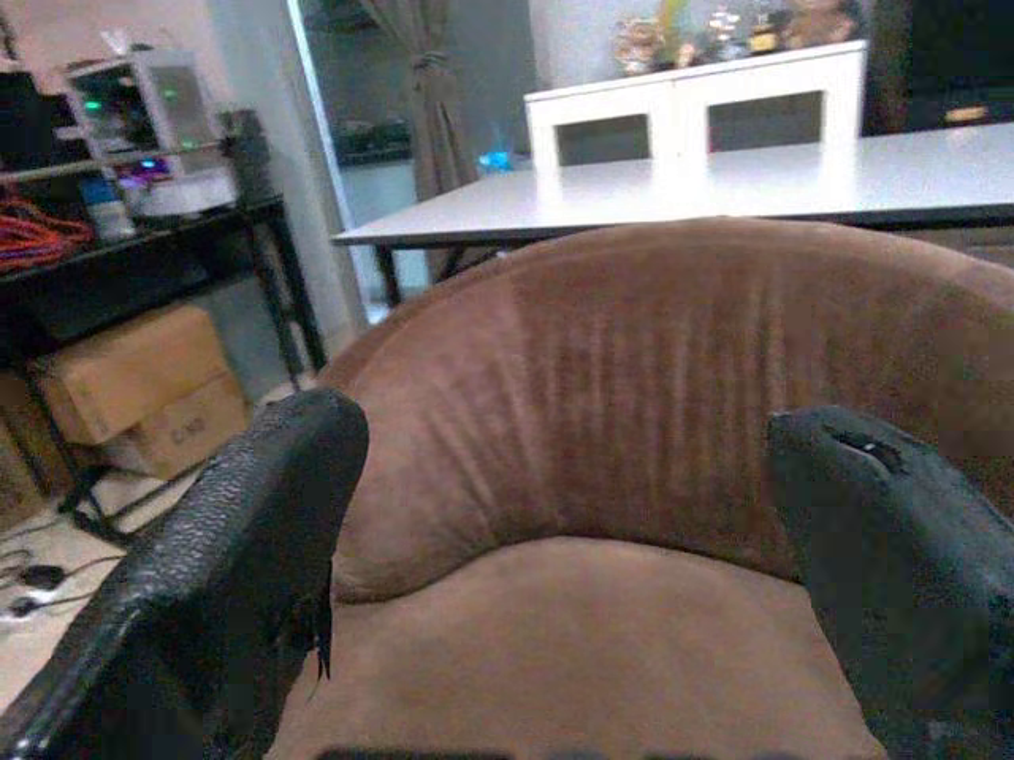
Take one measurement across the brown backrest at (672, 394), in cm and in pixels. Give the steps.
True span ≈ 39.2 cm
Edge pixels: (663, 224), (681, 547)
Span in the image = √((681 - 663)² + (547 - 224)²) = 324 px
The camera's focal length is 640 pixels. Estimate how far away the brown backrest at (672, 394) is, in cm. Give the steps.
Distance from the camera = focal length · true span / span in the image = 640 · 39.2 / 324 = 77.4 cm
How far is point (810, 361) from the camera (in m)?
0.651
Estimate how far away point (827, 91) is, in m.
1.257
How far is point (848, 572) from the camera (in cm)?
7.8
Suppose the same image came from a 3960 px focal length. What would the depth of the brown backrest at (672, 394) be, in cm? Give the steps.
Distance from the camera = focal length · true span / span in the image = 3960 · 39.2 / 324 = 479.1 cm
